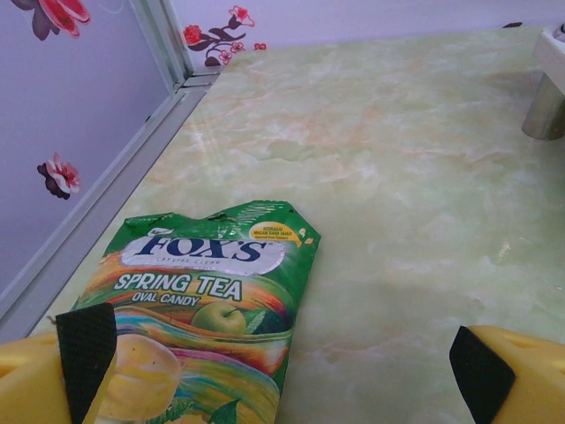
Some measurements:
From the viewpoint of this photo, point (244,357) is 14.4 cm away.
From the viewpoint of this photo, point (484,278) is 17.5 cm away.
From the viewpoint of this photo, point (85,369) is 8.4 cm away.
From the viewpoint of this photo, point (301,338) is 17.1 cm away.
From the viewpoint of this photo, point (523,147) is 23.6 cm away.
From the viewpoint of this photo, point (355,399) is 14.8 cm away.
